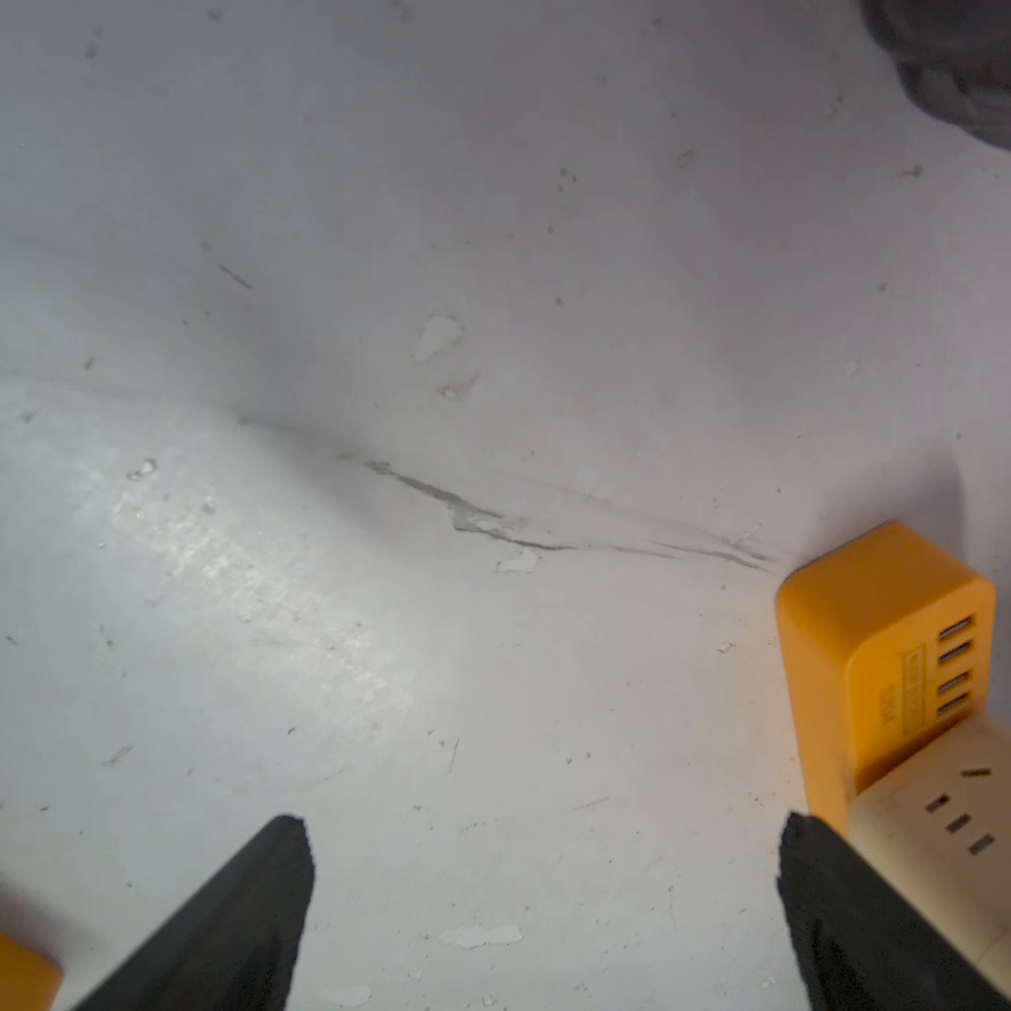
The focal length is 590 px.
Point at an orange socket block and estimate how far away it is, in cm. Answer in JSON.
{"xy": [884, 613], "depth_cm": 15.7}
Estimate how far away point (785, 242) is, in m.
0.133
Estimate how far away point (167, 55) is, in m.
0.090
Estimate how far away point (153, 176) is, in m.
0.096
